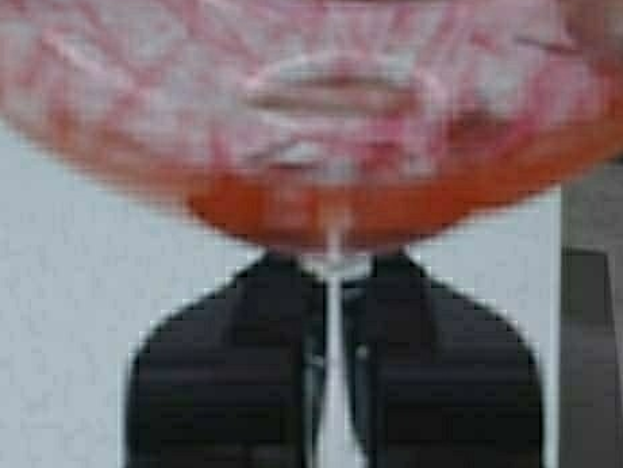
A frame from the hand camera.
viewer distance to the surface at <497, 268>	18.2 in.
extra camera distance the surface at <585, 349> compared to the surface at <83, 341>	61.9 in.
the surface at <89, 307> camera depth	16.6 in.
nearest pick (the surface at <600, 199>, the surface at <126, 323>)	The surface at <126, 323>.
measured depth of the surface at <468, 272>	18.1 in.
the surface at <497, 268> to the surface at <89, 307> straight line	8.1 in.
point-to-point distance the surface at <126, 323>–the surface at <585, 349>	67.7 in.
